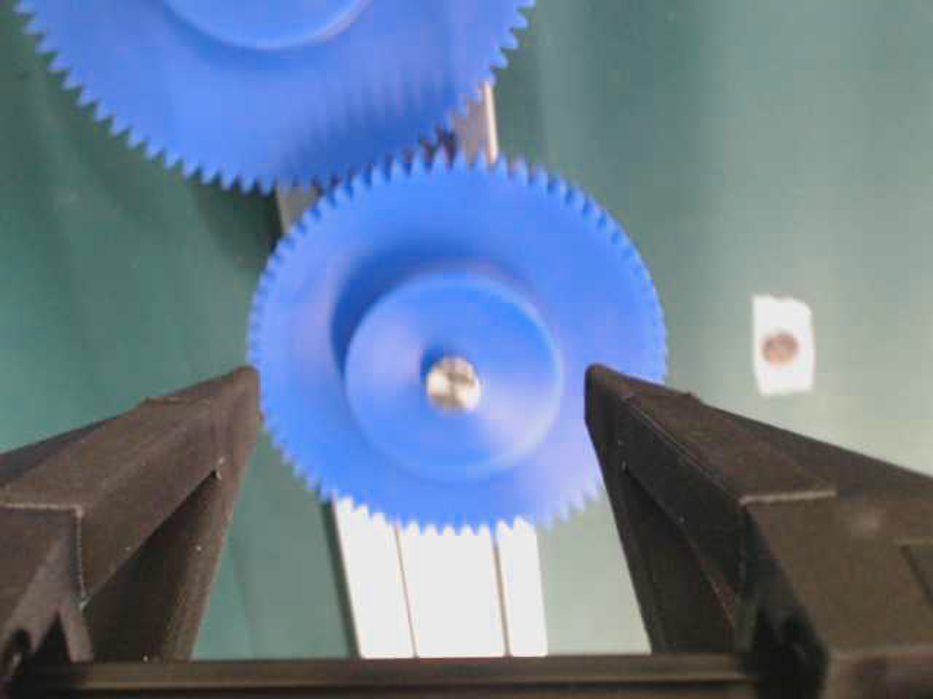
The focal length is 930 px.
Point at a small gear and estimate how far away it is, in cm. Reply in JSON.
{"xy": [455, 361], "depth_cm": 21.6}
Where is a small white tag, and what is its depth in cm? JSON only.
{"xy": [782, 345], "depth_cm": 29.5}
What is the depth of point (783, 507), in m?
0.09
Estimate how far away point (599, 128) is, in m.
0.28
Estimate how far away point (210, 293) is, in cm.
29.5
